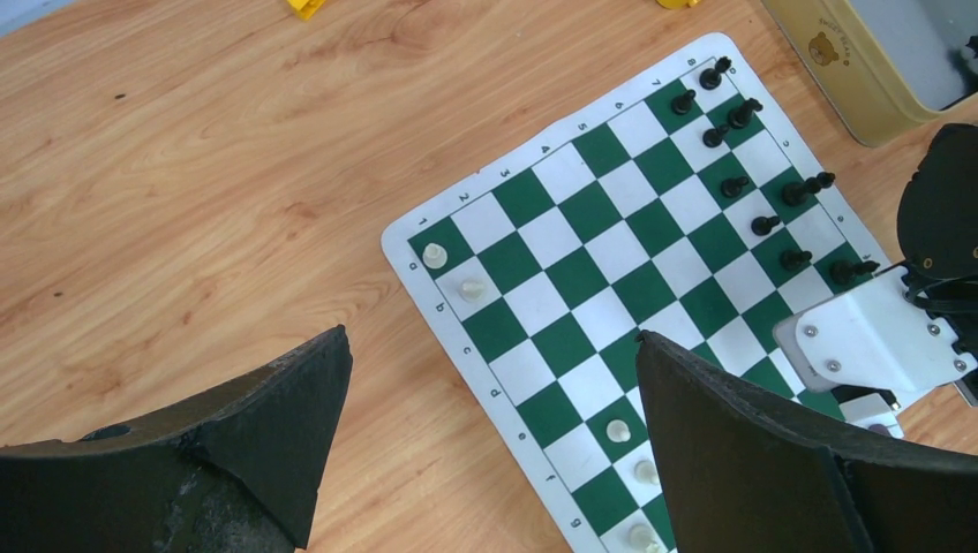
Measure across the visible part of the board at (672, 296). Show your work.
Real size: about 33.3 cm
Opposite edges: (488, 415), (836, 191)
Apparent size = sqrt((836 - 488)^2 + (415 - 191)^2) = 414 px
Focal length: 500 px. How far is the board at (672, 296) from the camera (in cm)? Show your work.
Distance = focal length * real size / apparent size = 500 * 33.3 / 414 = 40.2 cm
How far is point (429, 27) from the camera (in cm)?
40.3
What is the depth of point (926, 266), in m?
0.19
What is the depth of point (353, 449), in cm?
35.7
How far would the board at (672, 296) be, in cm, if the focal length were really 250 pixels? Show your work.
Distance = focal length * real size / apparent size = 250 * 33.3 / 414 = 20.1 cm
